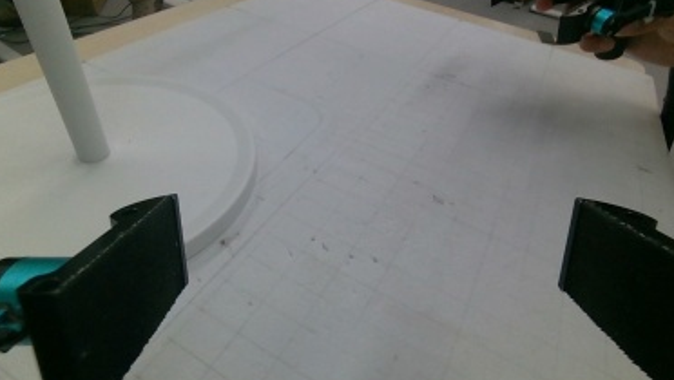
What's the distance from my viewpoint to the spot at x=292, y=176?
approximately 279 millimetres
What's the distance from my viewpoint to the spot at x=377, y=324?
approximately 201 millimetres
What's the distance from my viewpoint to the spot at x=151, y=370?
approximately 171 millimetres
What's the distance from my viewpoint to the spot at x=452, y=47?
approximately 487 millimetres
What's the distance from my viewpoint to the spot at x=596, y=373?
approximately 196 millimetres
